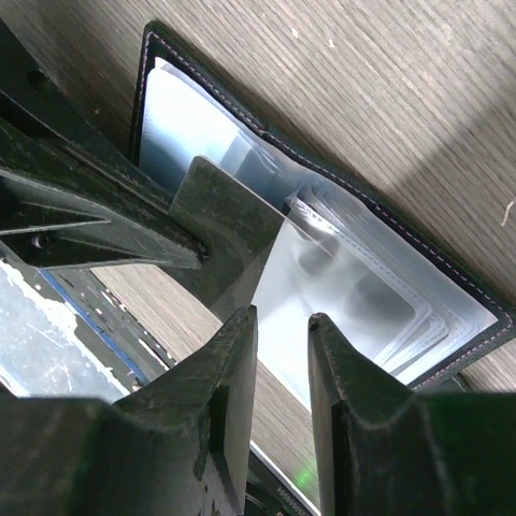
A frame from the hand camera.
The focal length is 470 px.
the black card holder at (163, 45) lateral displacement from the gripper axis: left: 3.9 cm
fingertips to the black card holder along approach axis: 7.4 cm
